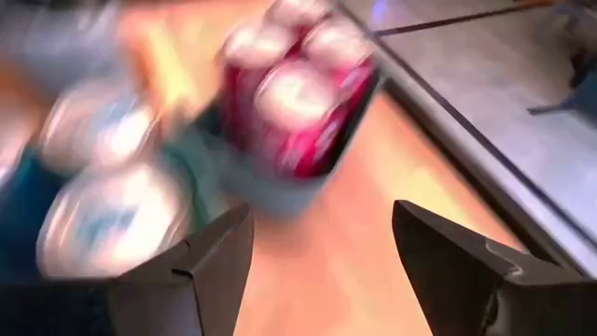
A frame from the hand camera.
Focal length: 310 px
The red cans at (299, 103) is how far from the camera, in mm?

200 millimeters

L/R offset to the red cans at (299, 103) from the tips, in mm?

left 10 millimeters

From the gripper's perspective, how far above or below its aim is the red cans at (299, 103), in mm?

up 24 millimeters

